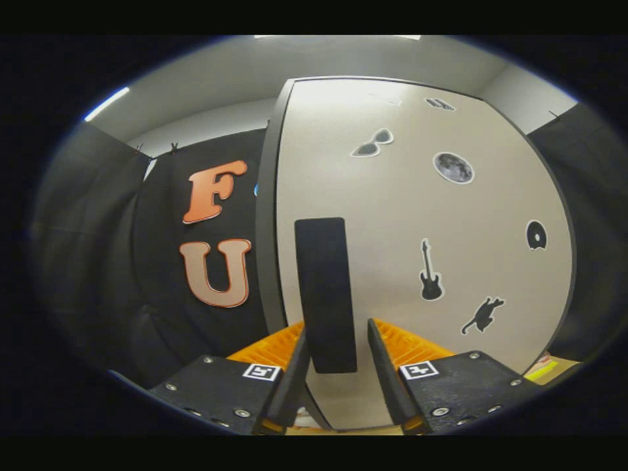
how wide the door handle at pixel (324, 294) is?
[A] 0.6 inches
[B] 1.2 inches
[B] 1.2 inches
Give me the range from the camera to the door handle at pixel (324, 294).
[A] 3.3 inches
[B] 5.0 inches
[B] 5.0 inches
